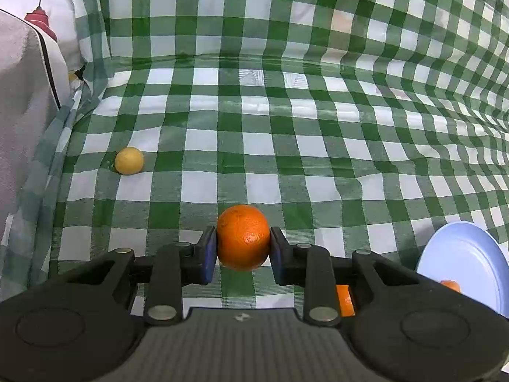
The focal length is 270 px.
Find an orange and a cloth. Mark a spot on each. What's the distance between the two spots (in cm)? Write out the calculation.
Orange: pixel (242, 227), depth ≈ 13.2 cm
Cloth: pixel (351, 81), depth ≈ 37.3 cm
Offset across the image ≈ 22.3 cm
Depth offset = 37.3 − 13.2 = 24.1 cm
Distance = √(offset across the image² + depth offset²) = √(22.3² + 24.1²) = 32.8 cm
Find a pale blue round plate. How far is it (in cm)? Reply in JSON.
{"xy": [461, 252], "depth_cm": 23.1}
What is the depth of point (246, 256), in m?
0.128
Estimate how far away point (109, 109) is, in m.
0.290
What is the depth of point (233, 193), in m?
0.247
